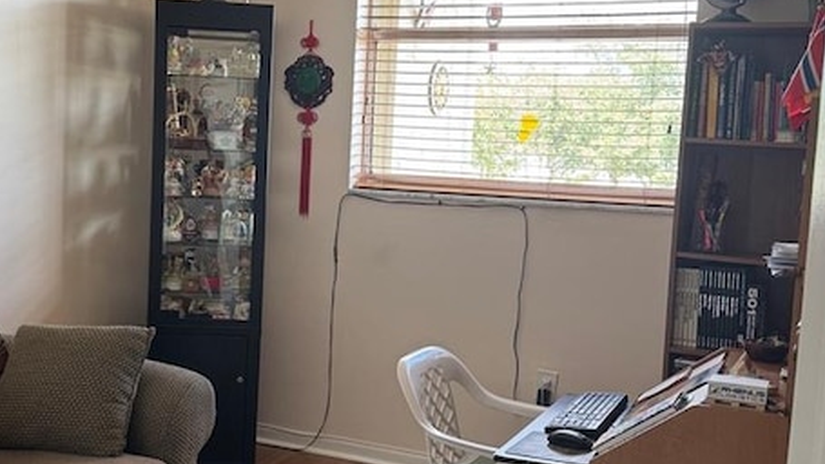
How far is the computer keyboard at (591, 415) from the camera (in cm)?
331.4
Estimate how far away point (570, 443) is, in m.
2.938
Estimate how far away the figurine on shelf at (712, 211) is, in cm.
392.6
